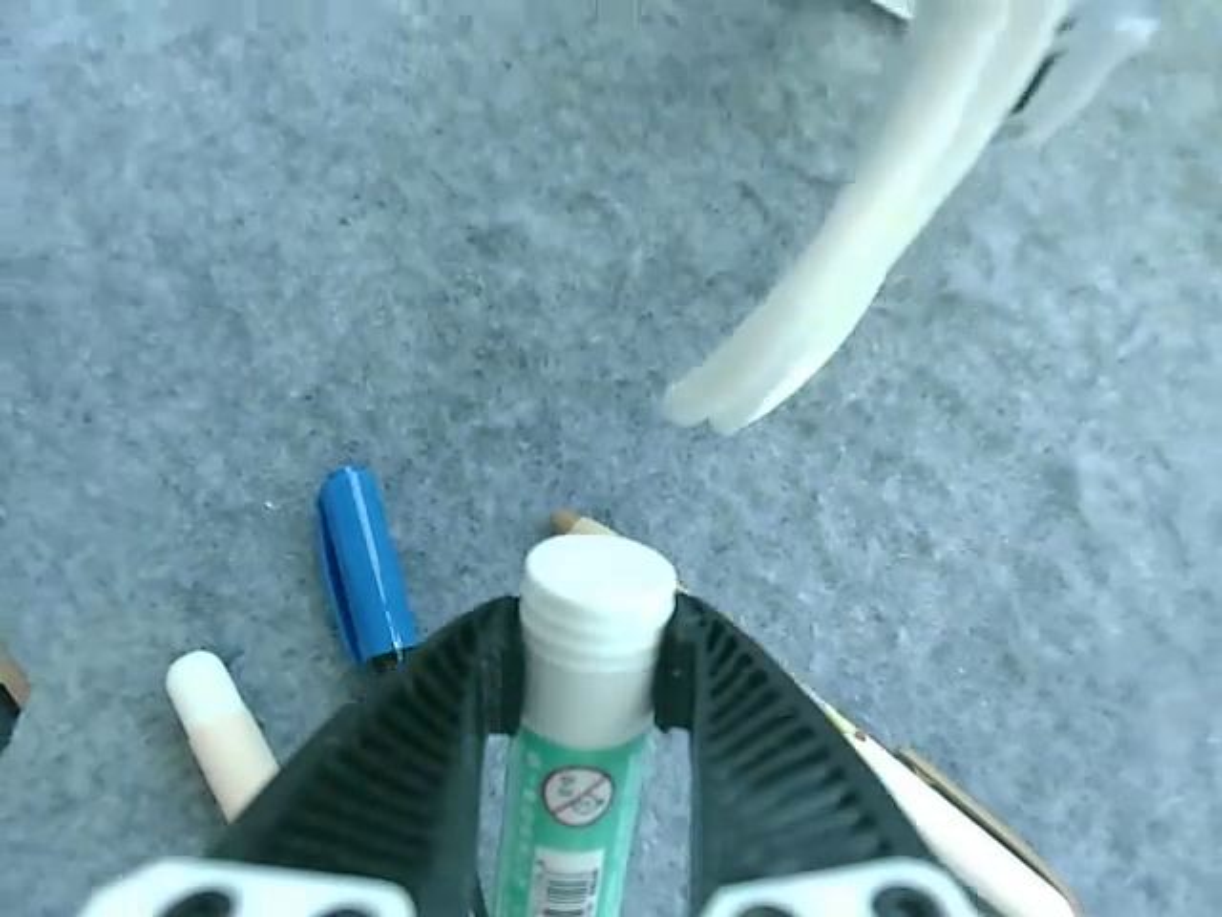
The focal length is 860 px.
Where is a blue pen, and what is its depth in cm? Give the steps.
Location: (365, 562)
Edges: (335, 470), (384, 655)
Span in pixels = √((384 − 335)² + (655 − 470)²) = 191 px
True span ≈ 4.0 cm
Depth = focal length × true span / span in pixels = 860 × 4.0 / 191 = 18.0 cm
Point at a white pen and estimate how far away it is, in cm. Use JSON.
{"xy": [216, 726], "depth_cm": 16.7}
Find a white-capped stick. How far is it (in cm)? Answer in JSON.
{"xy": [596, 575], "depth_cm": 11.6}
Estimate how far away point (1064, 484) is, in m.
0.20
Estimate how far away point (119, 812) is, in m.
0.17
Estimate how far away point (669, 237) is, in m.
0.21
